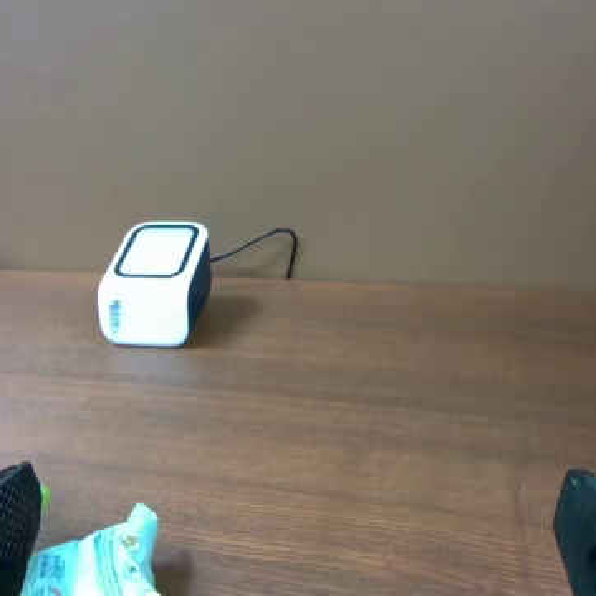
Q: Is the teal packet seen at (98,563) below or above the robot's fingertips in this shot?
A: below
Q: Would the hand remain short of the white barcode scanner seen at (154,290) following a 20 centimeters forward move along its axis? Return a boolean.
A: true
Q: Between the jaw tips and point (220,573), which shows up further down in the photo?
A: point (220,573)
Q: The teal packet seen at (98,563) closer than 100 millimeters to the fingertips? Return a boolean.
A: false
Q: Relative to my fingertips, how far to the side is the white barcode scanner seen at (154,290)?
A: left 0.134 meters
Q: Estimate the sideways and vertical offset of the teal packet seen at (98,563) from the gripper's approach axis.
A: left 0.098 meters, down 0.155 meters
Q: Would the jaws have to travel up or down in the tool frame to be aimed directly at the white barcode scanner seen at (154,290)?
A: down
